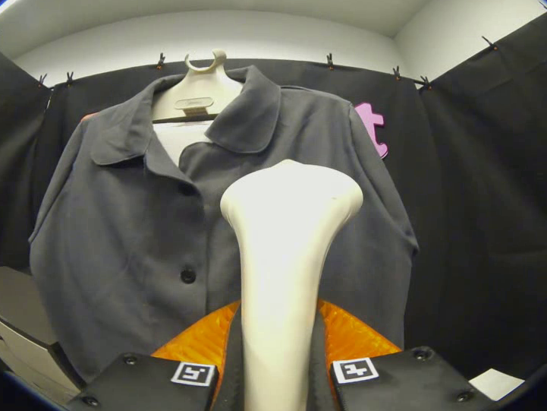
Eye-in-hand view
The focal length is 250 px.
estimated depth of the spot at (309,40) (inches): 60.8
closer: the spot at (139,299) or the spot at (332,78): spot at (139,299)
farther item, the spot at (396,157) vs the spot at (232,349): spot at (396,157)
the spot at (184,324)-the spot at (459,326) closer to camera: spot at (184,324)
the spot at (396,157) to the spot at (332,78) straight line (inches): 19.9
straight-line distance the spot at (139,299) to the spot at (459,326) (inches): 48.1
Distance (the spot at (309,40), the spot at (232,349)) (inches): 85.1
